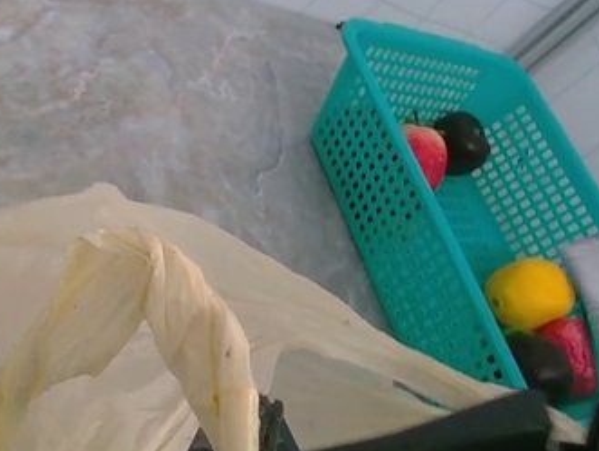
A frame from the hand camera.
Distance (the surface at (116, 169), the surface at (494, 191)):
40.6 cm
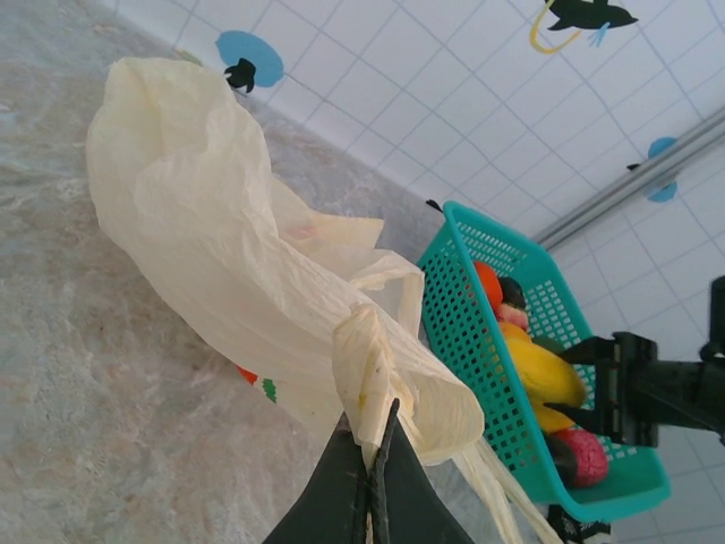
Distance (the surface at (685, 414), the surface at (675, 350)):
36.4 cm
